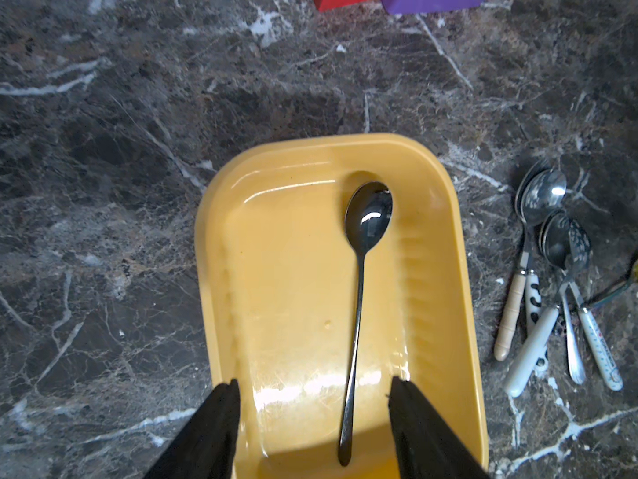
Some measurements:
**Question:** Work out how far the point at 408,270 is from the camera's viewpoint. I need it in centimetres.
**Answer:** 24.8 centimetres

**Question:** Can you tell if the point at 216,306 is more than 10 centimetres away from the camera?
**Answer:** Yes

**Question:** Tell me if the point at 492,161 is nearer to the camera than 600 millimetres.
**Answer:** Yes

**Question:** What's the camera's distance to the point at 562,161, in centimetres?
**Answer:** 30.2 centimetres

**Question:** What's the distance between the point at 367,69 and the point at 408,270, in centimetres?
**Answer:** 16.1 centimetres

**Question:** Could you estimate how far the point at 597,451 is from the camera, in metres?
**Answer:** 0.318 metres

